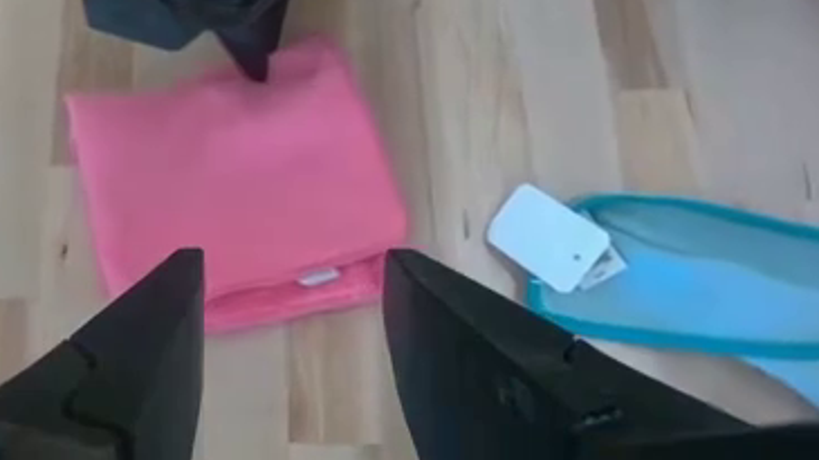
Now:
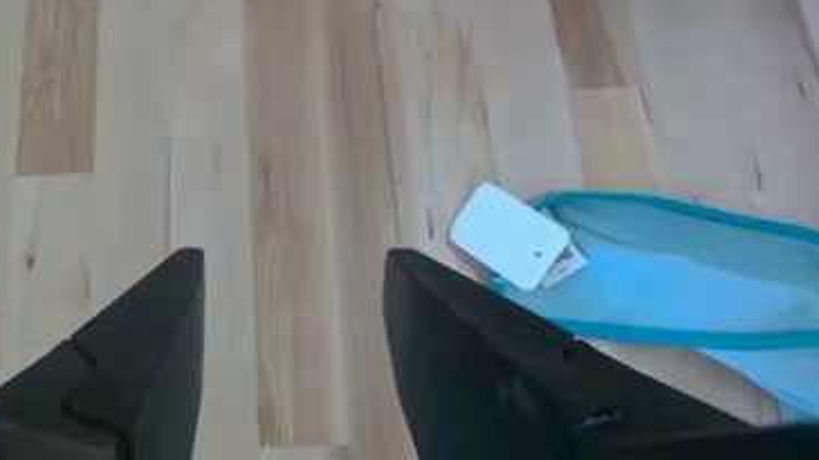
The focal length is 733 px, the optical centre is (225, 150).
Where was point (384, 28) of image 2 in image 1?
[422, 25]
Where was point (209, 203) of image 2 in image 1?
[243, 197]
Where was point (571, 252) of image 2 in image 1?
[610, 256]
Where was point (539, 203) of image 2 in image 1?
[578, 205]
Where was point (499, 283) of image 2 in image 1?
[536, 285]
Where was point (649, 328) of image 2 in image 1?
[690, 336]
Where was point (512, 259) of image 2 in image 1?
[550, 261]
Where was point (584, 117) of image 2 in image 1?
[626, 120]
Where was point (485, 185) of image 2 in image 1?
[524, 186]
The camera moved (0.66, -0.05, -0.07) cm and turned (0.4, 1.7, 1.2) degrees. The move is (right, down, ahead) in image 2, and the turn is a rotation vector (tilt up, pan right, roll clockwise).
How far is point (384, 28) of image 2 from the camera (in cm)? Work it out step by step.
In image 1: (422, 25)
Lens distortion: small
Without the rotation = (422, 25) rotated by (-0.4, -1.7, -1.2) degrees = (396, 27)
Disparity in x = 396 − 384 = 12 px
Pixels from centre = 396 − 225 = 171 px
Depth = (focal length × move right − pixels from centre × move ahead) / disparity = (733 × 0.66 − 171 × (-0.07)) / 12 = (483.78 − (-11.97)) / 12 = 495.75 / 12 = 41.3 cm
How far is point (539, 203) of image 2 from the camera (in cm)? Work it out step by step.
In image 1: (578, 205)
Lens distortion: small
Without the rotation = (578, 205) rotated by (-0.4, -1.7, -1.2) degrees = (553, 202)
Disparity in x = 553 − 539 = 14 px
Pixels from centre = 553 − 225 = 328 px
Depth = (focal length × move right − pixels from centre × move ahead) / disparity = (733 × 0.66 − 328 × (-0.07)) / 14 = (483.78 − (-22.96)) / 14 = 506.74 / 14 = 36.2 cm
